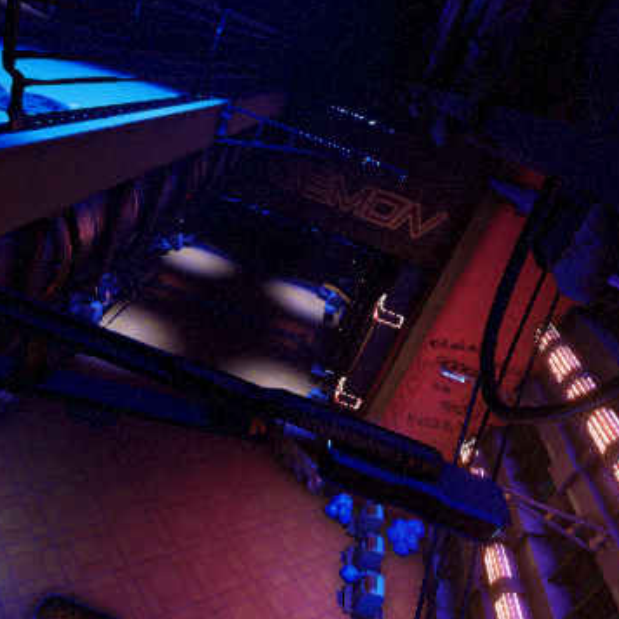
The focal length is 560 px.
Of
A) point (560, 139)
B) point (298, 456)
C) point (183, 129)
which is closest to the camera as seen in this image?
point (560, 139)

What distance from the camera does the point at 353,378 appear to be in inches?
862

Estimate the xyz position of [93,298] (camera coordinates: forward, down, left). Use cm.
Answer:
(2547, -50, 1033)

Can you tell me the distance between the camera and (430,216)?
756 inches

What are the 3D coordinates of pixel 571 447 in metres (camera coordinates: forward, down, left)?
(15.09, 3.65, -6.66)

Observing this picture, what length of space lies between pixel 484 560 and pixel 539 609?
2.47 m

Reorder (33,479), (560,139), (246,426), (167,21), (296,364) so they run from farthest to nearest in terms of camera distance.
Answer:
(296,364) → (167,21) → (33,479) → (560,139) → (246,426)

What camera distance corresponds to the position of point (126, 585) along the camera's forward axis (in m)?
14.7

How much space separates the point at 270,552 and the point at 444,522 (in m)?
17.4

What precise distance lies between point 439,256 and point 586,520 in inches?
367

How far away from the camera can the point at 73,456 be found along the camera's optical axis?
18.1 meters

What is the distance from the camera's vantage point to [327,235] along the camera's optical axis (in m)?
23.3

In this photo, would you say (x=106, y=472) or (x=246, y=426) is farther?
(x=106, y=472)

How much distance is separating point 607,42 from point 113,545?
55.0ft

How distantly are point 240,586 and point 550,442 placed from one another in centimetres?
986

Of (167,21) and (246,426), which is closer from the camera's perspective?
(246,426)

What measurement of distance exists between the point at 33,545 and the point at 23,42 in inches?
509

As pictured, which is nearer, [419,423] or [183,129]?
[183,129]

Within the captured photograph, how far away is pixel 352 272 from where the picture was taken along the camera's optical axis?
38.5 m

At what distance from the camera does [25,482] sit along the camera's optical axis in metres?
16.4

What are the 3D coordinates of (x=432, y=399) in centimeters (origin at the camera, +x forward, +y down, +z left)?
(1950, 314, -408)

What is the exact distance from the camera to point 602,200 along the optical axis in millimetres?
2039

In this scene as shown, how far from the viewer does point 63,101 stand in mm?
6109
